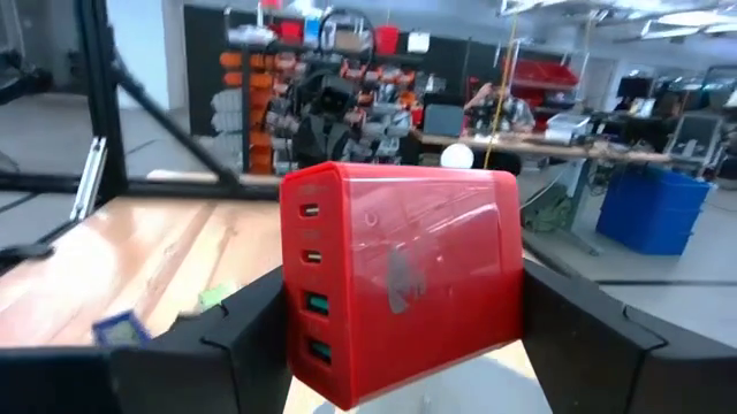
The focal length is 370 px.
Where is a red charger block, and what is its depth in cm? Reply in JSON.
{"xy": [403, 234], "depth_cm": 7.7}
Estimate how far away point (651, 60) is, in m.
4.290
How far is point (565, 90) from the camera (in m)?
3.877
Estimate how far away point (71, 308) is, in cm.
38.5
